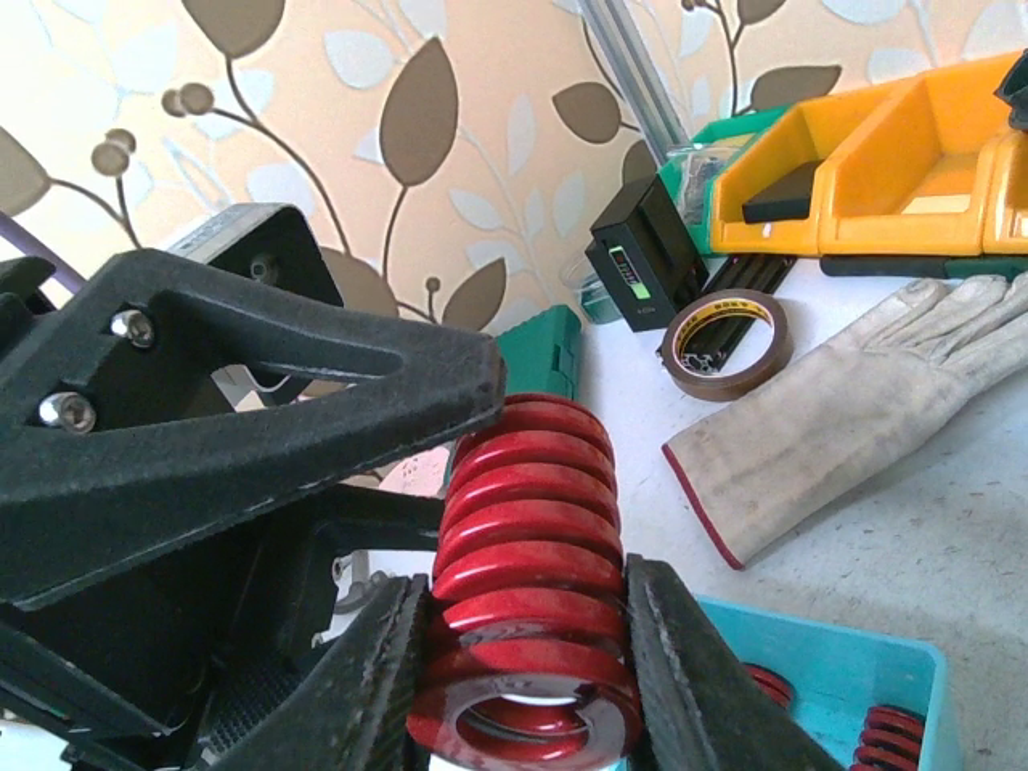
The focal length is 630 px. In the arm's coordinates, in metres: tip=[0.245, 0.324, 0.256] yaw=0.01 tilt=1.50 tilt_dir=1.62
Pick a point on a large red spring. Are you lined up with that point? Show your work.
Large red spring: pixel (526, 686)
Where the gripper would land if it went straight down: (515, 598)
Offset right in the picture ≈ 0.004 m
Offset up in the picture ≈ -0.018 m
Picture right, in the arm's axes = (cos(yaw), sin(yaw)) = (cos(0.01), sin(0.01)) = (1.000, 0.010)
Picture up, in the arm's axes = (-sin(yaw), cos(yaw)) = (-0.010, 1.000)
Move = offset right × picture right + offset up × picture up = 0.004 × (1.000, 0.010) + (-0.018) × (-0.010, 1.000) = (0.004, -0.018) m
Target = tip + move = (0.245, 0.324) + (0.004, -0.018) = (0.249, 0.306) m
Length of the move = √(0.004² + (-0.018)²) = 0.018 m
Lined up (within 0.02 m)? 0.018 < 0.02, so yes
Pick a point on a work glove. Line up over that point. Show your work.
Work glove: pixel (872, 392)
Where the gripper would land if it went straight down: (515, 598)
Offset right in the picture ≈ 0.116 m
Offset up in the picture ≈ 0.256 m
Picture right, in the arm's axes = (cos(yaw), sin(yaw)) = (cos(0.01), sin(0.01)) = (1.000, 0.010)
Picture up, in the arm's axes = (-sin(yaw), cos(yaw)) = (-0.010, 1.000)
Move = offset right × picture right + offset up × picture up = 0.116 × (1.000, 0.010) + 0.256 × (-0.010, 1.000) = (0.113, 0.257) m
Target = tip + move = (0.245, 0.324) + (0.113, 0.257) = (0.358, 0.581) m
Length of the move = √(0.113² + 0.257²) = 0.281 m
Lined up to begin with (within 0.02 m)? 0.281 ≥ 0.02, so no
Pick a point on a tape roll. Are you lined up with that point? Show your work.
Tape roll: pixel (712, 386)
Where the gripper would land if it went straight down: (515, 598)
Offset right in the picture ≈ 0.032 m
Offset up in the picture ≈ 0.344 m
Picture right, in the arm's axes = (cos(yaw), sin(yaw)) = (cos(0.01), sin(0.01)) = (1.000, 0.010)
Picture up, in the arm's axes = (-sin(yaw), cos(yaw)) = (-0.010, 1.000)
Move = offset right × picture right + offset up × picture up = 0.032 × (1.000, 0.010) + 0.344 × (-0.010, 1.000) = (0.029, 0.344) m
Target = tip + move = (0.245, 0.324) + (0.029, 0.344) = (0.274, 0.668) m
Length of the move = √(0.029² + 0.344²) = 0.345 m
Lined up (within 0.02 m)? 0.345 ≥ 0.02, so no
